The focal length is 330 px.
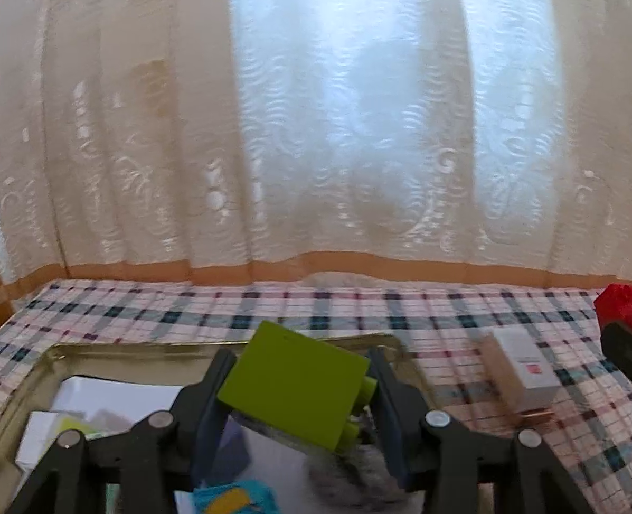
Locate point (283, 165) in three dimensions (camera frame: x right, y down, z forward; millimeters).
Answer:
(-36, -102, 349)

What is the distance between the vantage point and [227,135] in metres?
0.32

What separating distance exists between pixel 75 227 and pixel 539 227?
0.66 metres

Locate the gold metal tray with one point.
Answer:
(18,393)

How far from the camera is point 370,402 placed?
99 millimetres

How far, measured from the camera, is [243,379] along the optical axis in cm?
8.9

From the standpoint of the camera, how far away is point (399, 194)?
1.214 ft

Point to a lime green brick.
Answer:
(293, 393)

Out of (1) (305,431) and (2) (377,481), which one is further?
(2) (377,481)

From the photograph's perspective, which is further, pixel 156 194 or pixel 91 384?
pixel 156 194

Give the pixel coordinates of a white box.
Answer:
(522, 369)

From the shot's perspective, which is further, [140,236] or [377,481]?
[140,236]

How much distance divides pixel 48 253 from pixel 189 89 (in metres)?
0.35

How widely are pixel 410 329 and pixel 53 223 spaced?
0.51 metres

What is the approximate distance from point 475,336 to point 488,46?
0.34m

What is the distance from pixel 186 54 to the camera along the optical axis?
0.925 ft

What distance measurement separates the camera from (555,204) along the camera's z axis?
1.155ft

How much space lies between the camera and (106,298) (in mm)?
365

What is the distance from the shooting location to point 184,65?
0.944 feet

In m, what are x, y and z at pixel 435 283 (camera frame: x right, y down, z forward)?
(0.158, 0.033, 0.406)
